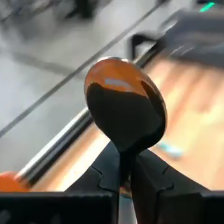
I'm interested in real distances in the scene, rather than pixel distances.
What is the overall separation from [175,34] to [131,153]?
0.58 m

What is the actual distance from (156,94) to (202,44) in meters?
0.46

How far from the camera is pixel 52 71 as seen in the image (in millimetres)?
2464

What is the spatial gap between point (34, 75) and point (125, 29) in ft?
4.79

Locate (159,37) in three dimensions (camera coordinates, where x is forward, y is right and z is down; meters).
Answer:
(0.551, 0.125, -0.196)

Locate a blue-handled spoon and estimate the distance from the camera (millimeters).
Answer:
[125, 109], 84 millimeters

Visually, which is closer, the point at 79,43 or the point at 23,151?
the point at 23,151

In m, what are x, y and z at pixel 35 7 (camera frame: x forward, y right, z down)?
(3.694, -1.378, -1.885)

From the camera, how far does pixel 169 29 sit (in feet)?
1.82

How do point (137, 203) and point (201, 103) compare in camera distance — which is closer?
point (137, 203)

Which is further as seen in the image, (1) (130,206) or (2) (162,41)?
(2) (162,41)

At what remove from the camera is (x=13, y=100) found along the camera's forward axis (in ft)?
7.06

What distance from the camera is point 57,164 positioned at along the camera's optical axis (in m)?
0.36

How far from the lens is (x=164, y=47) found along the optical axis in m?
0.53

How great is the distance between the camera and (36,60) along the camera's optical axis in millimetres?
2756

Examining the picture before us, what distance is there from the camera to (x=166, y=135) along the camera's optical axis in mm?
369

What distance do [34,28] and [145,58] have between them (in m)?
3.73

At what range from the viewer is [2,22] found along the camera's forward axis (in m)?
3.66
